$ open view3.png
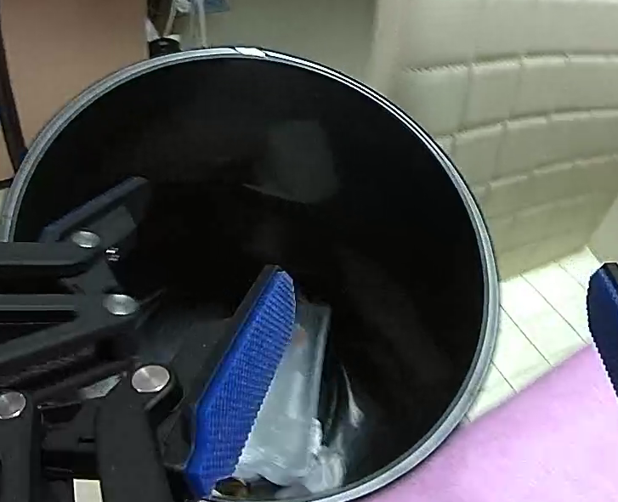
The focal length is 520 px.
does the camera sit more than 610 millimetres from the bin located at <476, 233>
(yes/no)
no
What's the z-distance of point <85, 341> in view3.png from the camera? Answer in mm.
112 millimetres
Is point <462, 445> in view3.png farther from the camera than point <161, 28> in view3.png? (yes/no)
no
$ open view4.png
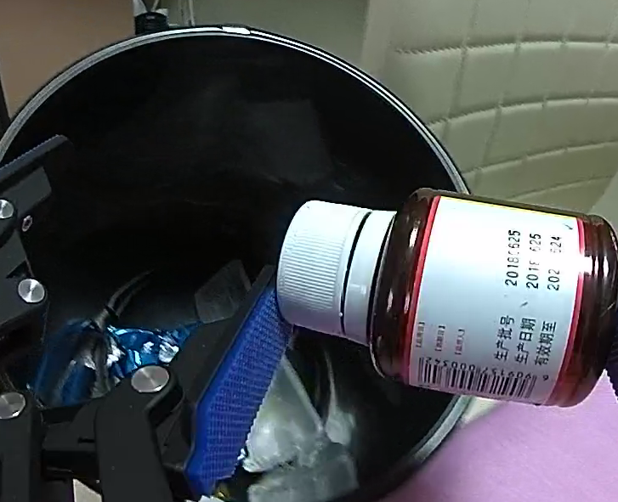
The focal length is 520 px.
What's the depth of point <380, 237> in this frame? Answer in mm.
108 millimetres
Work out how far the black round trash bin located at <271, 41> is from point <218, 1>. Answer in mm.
2232 millimetres
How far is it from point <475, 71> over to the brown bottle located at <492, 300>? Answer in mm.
344 millimetres
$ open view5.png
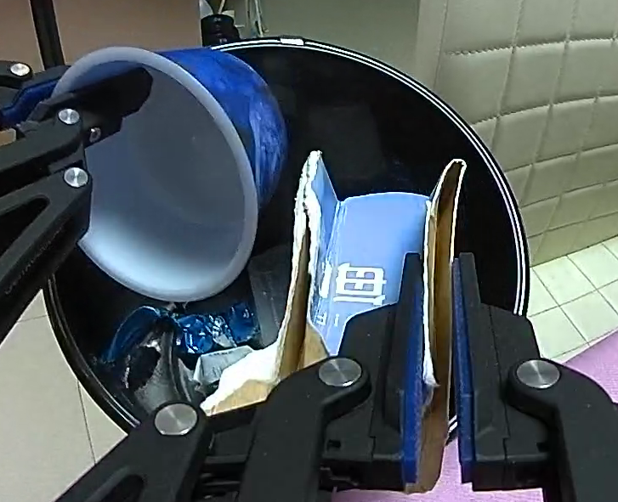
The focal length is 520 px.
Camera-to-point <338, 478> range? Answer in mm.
72 millimetres
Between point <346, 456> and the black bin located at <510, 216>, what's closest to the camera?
point <346, 456>
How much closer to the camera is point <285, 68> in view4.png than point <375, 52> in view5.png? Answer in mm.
1686 millimetres
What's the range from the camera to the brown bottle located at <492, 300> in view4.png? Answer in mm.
91 millimetres
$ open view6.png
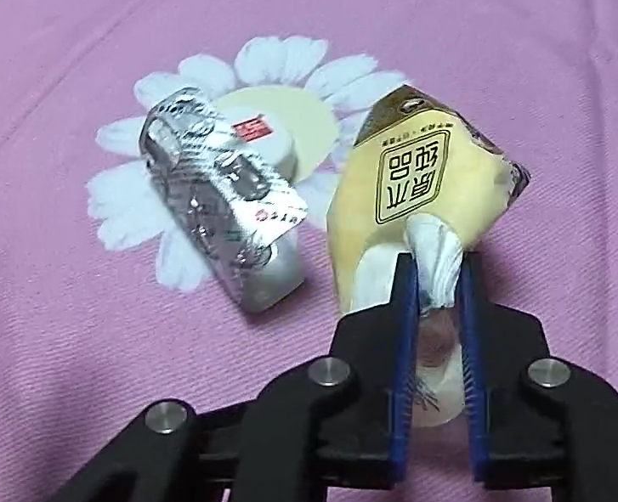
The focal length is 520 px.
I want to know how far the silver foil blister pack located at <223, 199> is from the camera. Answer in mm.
157 millimetres
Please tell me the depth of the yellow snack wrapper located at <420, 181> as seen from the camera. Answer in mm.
131 millimetres
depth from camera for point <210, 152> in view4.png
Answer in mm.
306 millimetres
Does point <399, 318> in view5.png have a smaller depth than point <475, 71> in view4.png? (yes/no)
yes
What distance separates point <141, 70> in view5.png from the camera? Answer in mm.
167 millimetres
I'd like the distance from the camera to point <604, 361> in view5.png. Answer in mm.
209 millimetres
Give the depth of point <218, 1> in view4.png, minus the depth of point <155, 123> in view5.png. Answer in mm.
2012 millimetres
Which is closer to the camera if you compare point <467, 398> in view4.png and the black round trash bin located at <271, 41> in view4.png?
point <467, 398> in view4.png
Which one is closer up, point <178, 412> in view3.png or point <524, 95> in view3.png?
point <178, 412> in view3.png
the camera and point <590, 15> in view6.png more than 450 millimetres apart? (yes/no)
no
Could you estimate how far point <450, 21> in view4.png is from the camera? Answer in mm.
337 millimetres
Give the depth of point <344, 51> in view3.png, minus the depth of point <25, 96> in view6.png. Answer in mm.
1954 millimetres
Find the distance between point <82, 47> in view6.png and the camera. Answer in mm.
251 millimetres
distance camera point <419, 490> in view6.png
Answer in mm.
133 millimetres
